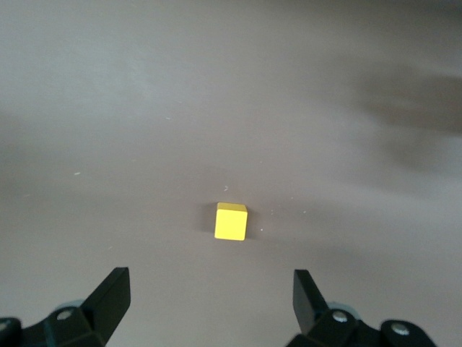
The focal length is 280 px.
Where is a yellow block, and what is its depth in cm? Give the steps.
Pixel: (232, 215)
Opposite edges: (215, 220), (246, 223)
Size in pixels = sqrt((246 - 215)^2 + (223 - 220)^2) = 31 px
True size: about 4.9 cm
Depth = focal length * true size / size in pixels = 280 * 4.9 / 31 = 44.3 cm
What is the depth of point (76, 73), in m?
0.460
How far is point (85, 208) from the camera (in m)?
0.497
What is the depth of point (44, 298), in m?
0.525
